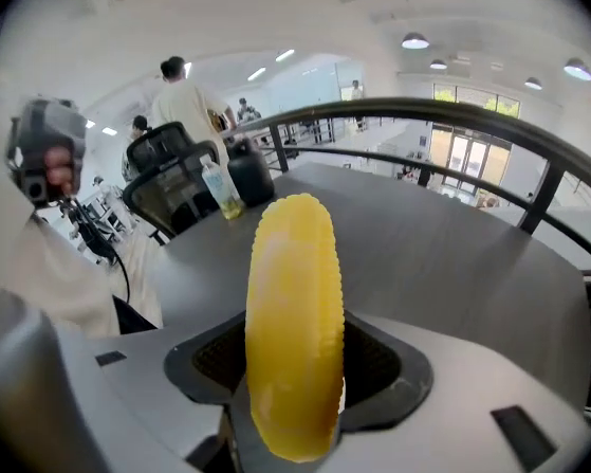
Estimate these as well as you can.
<question>Depth estimate for the spot at pixel (420, 283), please. (Unit: inches) Use a full sentence.</question>
<answer>Seen from the camera, the spot at pixel (420, 283) lies at a depth of 9.0 in.</answer>
<question>Work out which of the spot at pixel (203, 108) and the spot at pixel (213, 249) is closer to the camera. Use a full sentence.</question>
<answer>Of the two, the spot at pixel (203, 108) and the spot at pixel (213, 249), the one nearest the camera is the spot at pixel (213, 249).</answer>
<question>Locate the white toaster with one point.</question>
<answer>This image doesn't seem to have a white toaster in it.</answer>
